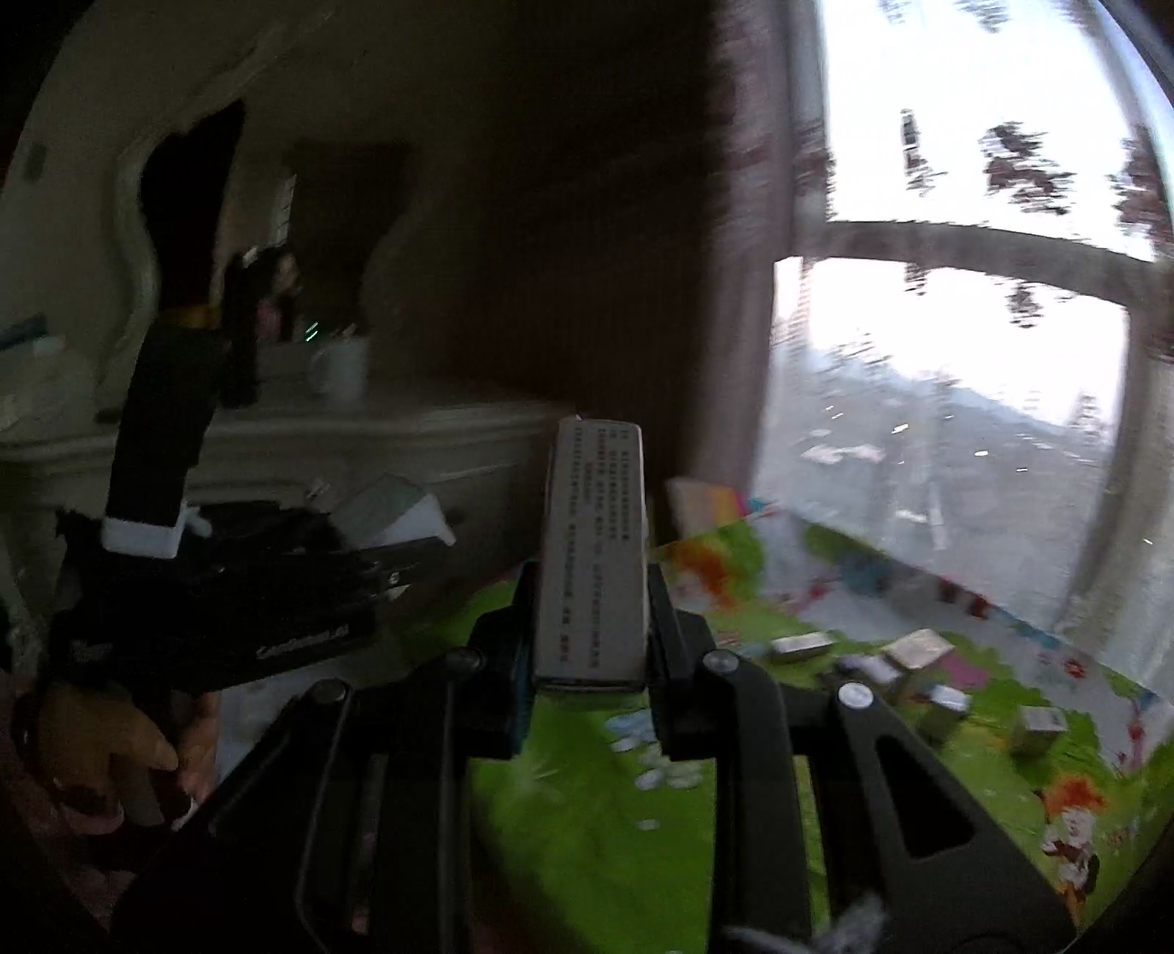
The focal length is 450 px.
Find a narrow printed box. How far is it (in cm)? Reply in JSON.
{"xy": [595, 551], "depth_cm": 10.0}
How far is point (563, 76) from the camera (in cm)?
66.7
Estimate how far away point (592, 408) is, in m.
0.736
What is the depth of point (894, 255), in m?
0.543
